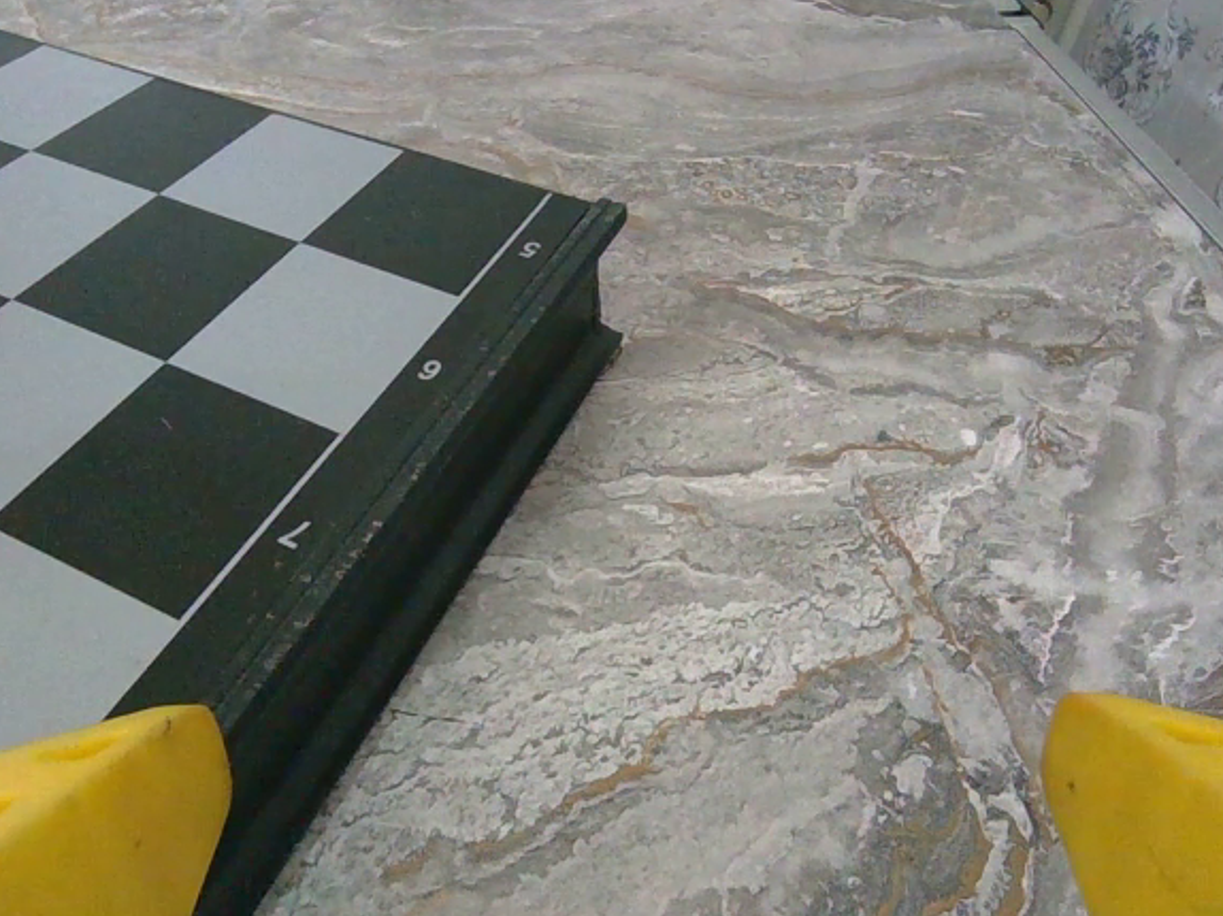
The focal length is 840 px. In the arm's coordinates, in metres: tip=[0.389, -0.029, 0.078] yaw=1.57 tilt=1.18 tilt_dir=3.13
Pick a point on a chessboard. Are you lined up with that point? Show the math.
Chessboard: pixel (267, 356)
Going straight down, the gripper lands at: (627, 884)
Error right in the image ~ -0.068 m
Error up in the image ~ 0.080 m
Image right, in the arm's axes = (cos(yaw), sin(yaw)) = (cos(1.57), sin(1.57)) = (0.001, 1.000)
Image up, in the arm's axes = (-sin(yaw), cos(yaw)) = (-1.000, 0.001)
Move = error right * image right + error up * image up = -0.068 * (0.001, 1.000) + 0.080 * (-1.000, 0.001) = (-0.080, -0.068) m
Goal = tip + move = (0.389, -0.029) + (-0.080, -0.068) = (0.309, -0.097) m
Distance to move = sqrt((-0.080)**2 + (-0.068)**2) = 0.105 m
Lined up (within 0.02 m)? 0.105 >= 0.02, so no
